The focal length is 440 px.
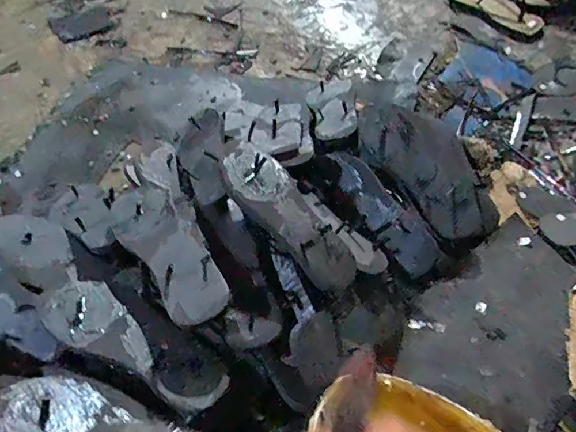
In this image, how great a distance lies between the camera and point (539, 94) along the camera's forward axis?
2.911 feet

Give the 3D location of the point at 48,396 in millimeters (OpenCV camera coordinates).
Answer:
(-237, 178, 433)

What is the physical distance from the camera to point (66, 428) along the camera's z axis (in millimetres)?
414

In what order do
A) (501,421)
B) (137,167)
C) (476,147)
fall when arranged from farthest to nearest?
(476,147) → (137,167) → (501,421)

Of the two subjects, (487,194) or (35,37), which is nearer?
(487,194)

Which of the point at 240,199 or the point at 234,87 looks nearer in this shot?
the point at 240,199

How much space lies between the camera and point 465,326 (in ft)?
1.906

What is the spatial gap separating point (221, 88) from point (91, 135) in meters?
0.283

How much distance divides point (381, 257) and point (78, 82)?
80.1cm

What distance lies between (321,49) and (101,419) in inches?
33.85

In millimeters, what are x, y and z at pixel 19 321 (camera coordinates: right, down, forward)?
(-321, 127, 526)

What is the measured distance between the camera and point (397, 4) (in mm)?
1102

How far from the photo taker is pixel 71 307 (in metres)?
0.504

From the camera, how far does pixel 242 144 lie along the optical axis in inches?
22.18

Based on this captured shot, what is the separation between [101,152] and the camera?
0.829 metres

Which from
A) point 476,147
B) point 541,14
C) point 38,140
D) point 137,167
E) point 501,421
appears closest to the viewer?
point 501,421

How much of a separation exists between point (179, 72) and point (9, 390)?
75.3 cm

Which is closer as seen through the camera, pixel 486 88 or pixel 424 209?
pixel 424 209

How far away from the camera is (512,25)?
0.998m

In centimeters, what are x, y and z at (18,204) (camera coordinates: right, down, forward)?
(-45.4, -2.0, 73.9)

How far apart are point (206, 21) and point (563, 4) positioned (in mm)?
848

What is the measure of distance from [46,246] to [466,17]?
1.001m

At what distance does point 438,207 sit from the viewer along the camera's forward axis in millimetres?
644
